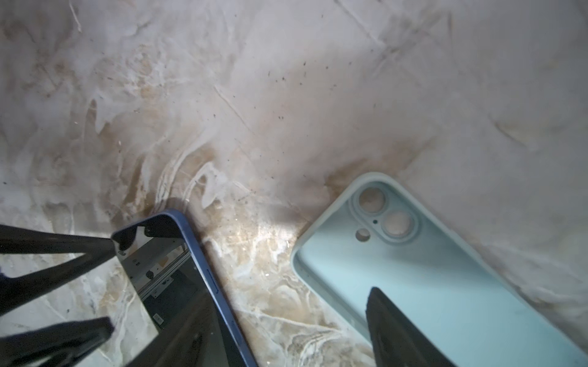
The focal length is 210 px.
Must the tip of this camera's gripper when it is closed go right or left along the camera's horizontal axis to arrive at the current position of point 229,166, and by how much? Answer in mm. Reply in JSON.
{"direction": "left", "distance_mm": 37}

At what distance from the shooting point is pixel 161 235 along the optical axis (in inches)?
5.55

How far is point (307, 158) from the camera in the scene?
115mm

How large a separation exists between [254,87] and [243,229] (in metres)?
0.082

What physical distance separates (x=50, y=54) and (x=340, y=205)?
21.8cm

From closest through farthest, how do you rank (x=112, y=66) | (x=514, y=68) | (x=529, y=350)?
(x=514, y=68) < (x=529, y=350) < (x=112, y=66)

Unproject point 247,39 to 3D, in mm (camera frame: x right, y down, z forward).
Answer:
(-23, -71, 109)

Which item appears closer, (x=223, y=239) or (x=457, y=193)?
(x=457, y=193)

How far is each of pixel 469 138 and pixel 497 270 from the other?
65 millimetres

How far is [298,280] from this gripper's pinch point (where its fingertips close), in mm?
41

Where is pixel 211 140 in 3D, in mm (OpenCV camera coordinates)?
(-49, -24, 127)

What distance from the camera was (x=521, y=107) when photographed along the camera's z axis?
88mm

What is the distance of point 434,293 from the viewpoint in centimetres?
11.4

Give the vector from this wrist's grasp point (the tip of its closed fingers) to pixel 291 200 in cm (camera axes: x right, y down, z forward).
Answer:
(0.1, -4.0, 2.8)

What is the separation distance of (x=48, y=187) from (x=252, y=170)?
0.615ft

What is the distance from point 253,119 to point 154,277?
0.132m

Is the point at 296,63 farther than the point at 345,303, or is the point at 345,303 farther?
the point at 345,303

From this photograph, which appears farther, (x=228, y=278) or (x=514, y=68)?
(x=228, y=278)

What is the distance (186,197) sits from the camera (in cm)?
14.1

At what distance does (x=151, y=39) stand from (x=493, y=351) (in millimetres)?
256

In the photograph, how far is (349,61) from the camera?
10.0 centimetres

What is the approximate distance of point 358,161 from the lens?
0.109 meters

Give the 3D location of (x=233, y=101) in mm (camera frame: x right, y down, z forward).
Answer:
(-33, -43, 118)

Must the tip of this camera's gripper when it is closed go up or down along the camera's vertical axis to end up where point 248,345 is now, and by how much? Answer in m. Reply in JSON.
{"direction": "down", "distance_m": 0.066}

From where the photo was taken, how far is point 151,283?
0.154 metres

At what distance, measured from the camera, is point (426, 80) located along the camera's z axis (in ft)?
0.309

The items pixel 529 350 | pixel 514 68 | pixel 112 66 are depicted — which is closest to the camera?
pixel 514 68
